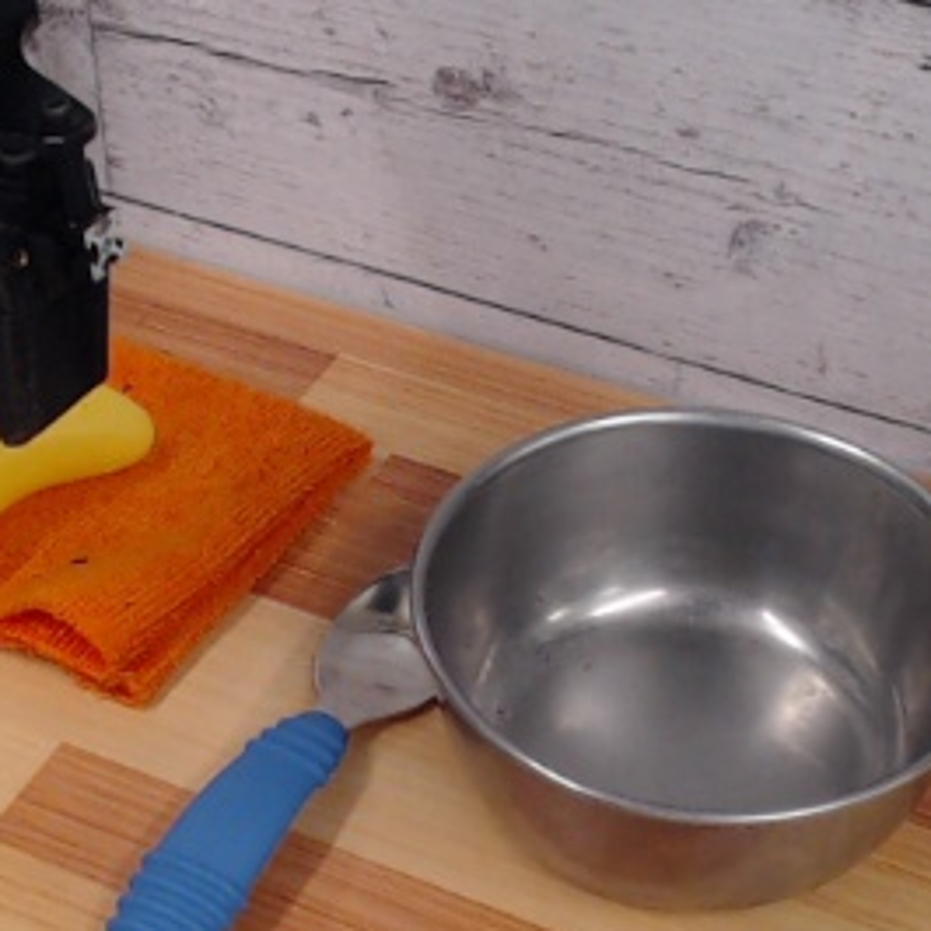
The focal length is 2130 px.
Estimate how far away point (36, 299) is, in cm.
38.0
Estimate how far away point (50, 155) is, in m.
0.365
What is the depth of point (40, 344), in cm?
38.6
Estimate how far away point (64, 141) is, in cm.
36.0
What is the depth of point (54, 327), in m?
0.400
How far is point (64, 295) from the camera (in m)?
0.400
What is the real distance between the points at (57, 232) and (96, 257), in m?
0.008
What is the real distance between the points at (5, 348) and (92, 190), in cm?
3.3
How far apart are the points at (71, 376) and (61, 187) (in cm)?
4.8
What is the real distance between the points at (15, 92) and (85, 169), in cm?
1.8
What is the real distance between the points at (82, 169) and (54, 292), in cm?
2.2
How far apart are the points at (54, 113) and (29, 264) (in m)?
0.027
